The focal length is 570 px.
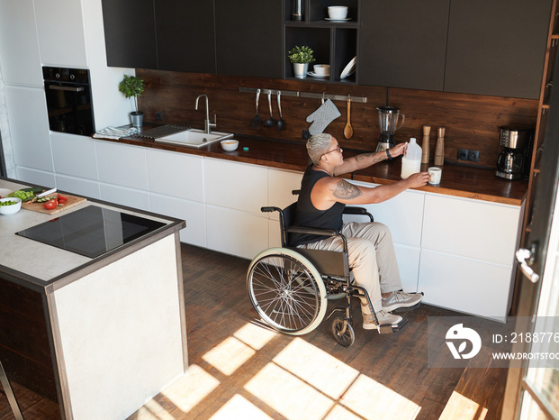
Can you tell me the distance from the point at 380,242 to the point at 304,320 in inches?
26.8

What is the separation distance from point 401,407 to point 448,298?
3.23ft

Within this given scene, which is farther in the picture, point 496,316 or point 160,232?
point 496,316

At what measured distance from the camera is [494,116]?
3592 mm

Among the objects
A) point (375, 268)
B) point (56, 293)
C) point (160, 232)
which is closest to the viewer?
point (56, 293)

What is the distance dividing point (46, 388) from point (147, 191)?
206 centimetres

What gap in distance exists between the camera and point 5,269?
2.31 m

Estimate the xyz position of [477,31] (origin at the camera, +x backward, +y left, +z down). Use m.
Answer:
(-3.24, -1.13, -1.02)

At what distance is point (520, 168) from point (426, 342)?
1197mm

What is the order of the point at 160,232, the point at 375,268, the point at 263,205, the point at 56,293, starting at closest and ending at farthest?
1. the point at 56,293
2. the point at 160,232
3. the point at 375,268
4. the point at 263,205

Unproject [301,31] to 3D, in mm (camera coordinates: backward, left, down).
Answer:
(-4038, -153, -1267)

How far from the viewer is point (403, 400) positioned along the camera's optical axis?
111 inches

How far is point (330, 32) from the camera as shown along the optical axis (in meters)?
3.75

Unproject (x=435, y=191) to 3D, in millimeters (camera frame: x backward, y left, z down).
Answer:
(-3360, -921, -109)

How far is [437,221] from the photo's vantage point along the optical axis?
11.2 feet

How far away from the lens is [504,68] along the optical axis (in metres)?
3.22

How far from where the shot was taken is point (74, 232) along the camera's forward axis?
2668 millimetres

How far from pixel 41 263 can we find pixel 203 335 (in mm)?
1264

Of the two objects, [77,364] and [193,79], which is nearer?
[77,364]

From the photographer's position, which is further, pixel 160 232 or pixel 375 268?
pixel 375 268

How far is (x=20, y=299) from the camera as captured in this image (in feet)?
8.49

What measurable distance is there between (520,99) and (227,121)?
7.44ft

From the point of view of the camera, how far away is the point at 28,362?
276 cm
